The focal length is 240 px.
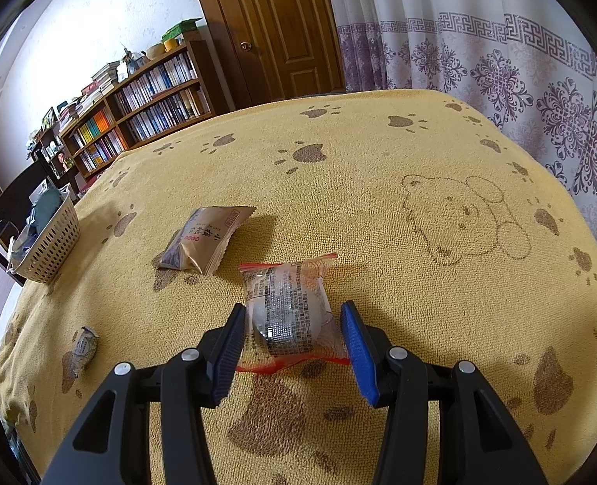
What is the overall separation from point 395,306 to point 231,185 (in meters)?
0.194

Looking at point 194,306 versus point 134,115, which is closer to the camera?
point 194,306

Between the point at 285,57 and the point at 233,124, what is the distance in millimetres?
1273

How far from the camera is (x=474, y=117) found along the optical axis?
0.844ft

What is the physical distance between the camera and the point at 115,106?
1179 millimetres

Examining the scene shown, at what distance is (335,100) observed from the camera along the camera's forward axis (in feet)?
1.204

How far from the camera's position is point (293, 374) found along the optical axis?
0.107 m

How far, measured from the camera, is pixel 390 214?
164mm

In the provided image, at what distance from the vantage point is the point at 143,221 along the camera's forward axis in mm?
236

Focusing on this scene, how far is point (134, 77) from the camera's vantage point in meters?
1.044

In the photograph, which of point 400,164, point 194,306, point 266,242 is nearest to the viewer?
point 194,306

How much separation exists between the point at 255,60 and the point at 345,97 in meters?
1.307

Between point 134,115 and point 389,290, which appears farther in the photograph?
point 134,115

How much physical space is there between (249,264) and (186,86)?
1559 mm

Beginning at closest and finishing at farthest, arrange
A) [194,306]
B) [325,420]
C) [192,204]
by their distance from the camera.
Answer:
[325,420] < [194,306] < [192,204]

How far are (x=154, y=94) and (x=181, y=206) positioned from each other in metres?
1.611

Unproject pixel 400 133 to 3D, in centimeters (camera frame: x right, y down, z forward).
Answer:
(12.1, -13.0, 24.6)

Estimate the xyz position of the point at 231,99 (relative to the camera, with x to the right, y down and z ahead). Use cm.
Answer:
(-45.5, -99.4, 140.1)

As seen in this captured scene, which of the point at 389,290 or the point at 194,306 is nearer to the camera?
the point at 389,290

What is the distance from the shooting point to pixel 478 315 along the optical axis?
10.1cm

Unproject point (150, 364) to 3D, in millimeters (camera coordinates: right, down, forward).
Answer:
(-97, 80, 120)

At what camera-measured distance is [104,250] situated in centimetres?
22.1
